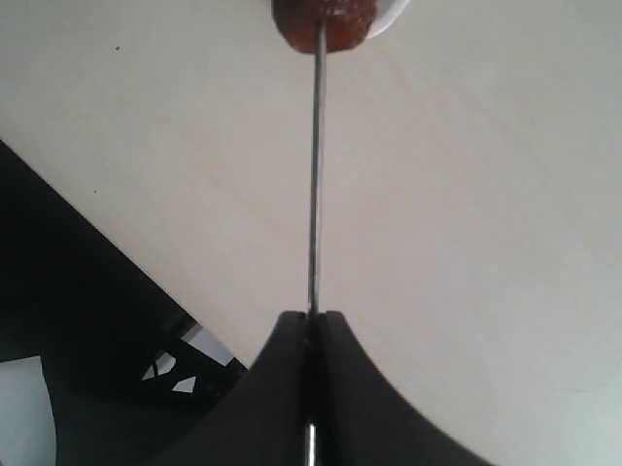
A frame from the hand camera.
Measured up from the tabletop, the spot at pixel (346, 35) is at 0.160m.
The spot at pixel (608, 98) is 0.000m above the tabletop.
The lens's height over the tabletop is 0.271m.
